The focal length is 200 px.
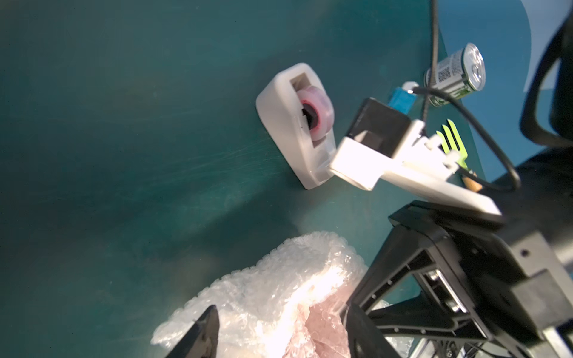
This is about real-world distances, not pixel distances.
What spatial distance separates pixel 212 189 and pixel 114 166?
78 mm

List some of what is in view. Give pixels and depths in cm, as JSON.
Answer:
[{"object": "tape dispenser", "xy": [295, 124], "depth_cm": 19.2}]

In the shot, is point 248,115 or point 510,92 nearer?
point 248,115

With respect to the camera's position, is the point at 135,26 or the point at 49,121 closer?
the point at 49,121

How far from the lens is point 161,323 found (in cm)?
17.2

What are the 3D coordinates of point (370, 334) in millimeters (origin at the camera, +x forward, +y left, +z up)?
(70, -30, -50)

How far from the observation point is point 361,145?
117 mm

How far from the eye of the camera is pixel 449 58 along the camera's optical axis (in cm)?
35.3

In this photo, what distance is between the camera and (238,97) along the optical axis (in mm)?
214

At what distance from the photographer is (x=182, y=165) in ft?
0.61

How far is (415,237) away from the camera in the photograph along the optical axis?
126 millimetres

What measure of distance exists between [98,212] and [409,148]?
225mm

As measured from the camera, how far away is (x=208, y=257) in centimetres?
19.2

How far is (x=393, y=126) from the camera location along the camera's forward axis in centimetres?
11.3

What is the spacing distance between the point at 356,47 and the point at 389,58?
7.5cm

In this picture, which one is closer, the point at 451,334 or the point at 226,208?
the point at 451,334

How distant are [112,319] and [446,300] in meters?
0.24

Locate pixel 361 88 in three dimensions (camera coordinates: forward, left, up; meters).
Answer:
(0.297, -0.115, 0.131)
